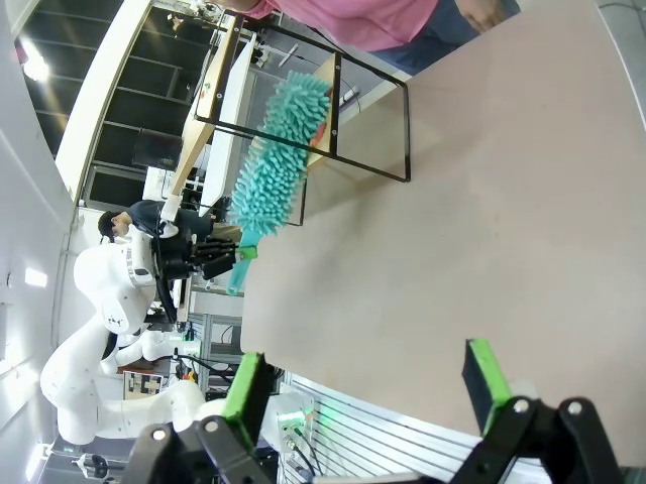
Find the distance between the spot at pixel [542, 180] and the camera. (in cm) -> Roughly 37.7 centimeters.
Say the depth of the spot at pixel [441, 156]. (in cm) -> That's 55.0 centimeters.
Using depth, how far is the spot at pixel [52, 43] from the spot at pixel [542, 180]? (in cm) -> Somewhere around 518.7 centimeters.
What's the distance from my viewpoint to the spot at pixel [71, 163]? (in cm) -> Estimated at 351.2 centimeters.
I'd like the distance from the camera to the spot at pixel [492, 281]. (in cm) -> The spot at pixel [492, 281] sits about 43.0 centimeters away.
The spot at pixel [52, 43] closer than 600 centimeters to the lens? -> Yes.
